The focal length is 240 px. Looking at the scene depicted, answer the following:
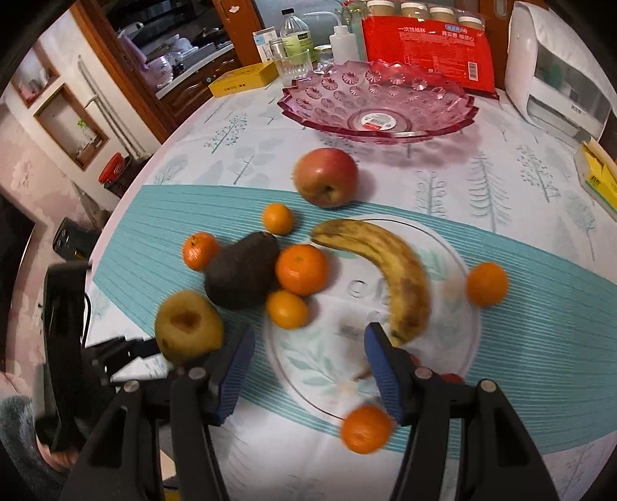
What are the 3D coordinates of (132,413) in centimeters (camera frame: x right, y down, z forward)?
(-5.7, 4.8, 4.8)

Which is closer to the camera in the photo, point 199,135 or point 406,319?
point 406,319

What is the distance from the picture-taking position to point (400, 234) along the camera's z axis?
0.224 m

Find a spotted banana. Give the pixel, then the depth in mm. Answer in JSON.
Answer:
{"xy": [390, 266], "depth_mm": 184}

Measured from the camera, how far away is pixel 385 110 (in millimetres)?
317

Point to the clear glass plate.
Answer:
[293, 385]

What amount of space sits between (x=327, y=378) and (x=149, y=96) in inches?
56.16

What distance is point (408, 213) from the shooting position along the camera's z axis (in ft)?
0.760

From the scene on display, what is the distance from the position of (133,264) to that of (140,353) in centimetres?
19.7

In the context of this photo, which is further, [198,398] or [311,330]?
[311,330]

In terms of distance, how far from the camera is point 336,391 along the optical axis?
0.584 ft

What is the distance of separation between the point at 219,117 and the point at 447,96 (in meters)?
0.468

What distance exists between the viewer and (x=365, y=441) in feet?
0.426

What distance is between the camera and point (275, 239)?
21.9 cm

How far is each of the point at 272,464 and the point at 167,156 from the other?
582 mm

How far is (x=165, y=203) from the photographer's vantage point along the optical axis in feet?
1.114

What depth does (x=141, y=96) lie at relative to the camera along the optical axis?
2.406ft

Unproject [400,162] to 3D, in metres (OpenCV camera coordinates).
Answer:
(0.116, -0.130, 0.263)

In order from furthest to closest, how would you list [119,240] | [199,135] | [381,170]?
[199,135], [119,240], [381,170]
